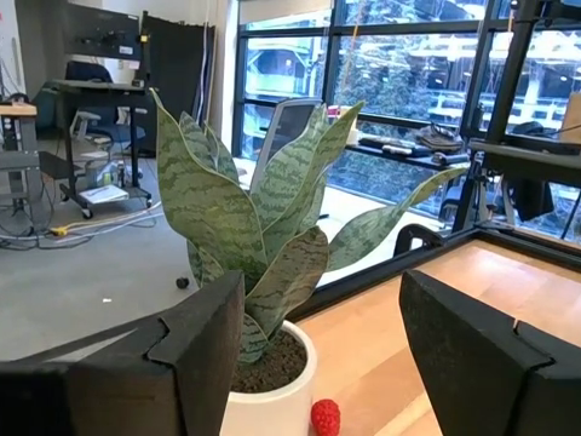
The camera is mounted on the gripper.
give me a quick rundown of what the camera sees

A plant with broad, patterned green leaves sits in a white pot on a light wood surface, with a red berry beside it and dark gripper fingers in the foreground. Behind it is a workspace with a gray floor, equipment and cables. Large windows look out on trees and a building.

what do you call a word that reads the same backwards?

A palindrome

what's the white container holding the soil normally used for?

Growing a plant

Determine if the potted plant at (247, 242) is positioned left of the end effector.

yes

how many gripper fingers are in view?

There are two gripper fingers in view.

